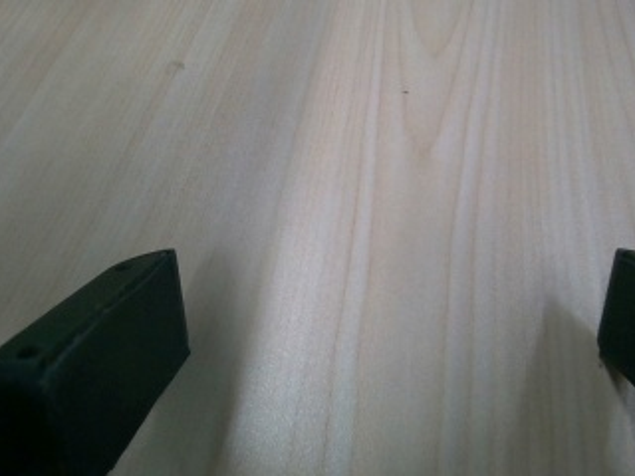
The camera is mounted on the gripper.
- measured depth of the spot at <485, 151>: 11.9 centimetres
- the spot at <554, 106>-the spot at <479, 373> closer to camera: the spot at <479, 373>
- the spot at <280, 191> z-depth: 11.7 centimetres
